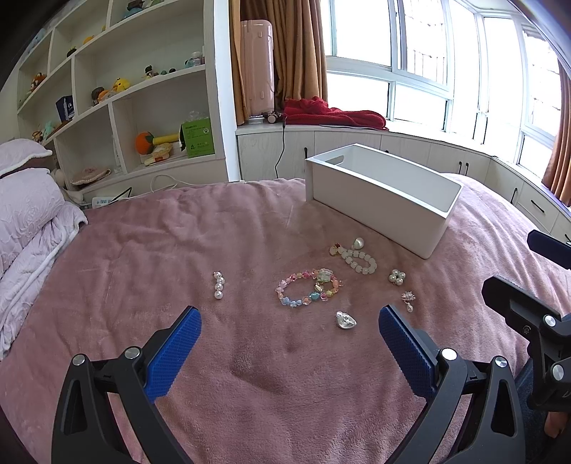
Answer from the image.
Which one is less deep in the scene, the pearl bar clip at (218, 285) or the pink blanket at (178, 232)? Reply in plain English.
The pearl bar clip is closer.
How far is the red cloth at (332, 114) from where the picture was taken (millimeters)? Reply in plain English.
934 mm from the camera.
How far into the scene is the silver charm at (345, 319), counting from the camera (millimeters)? Reply in plain English.
252 mm from the camera.
Tell me whether the empty white box at (382, 195) is closer to the camera than the spot at pixel (374, 142). (yes/no)
Yes.
Distance of the red cloth at (332, 114) relative to the pink blanket at (178, 232) (millimeters)? Reply in plain English.
Best guess: 928 mm.
Depth to the pink suitcase at (257, 68), please. In millimeters, please. Reply in plain English.
It's 826 mm away.
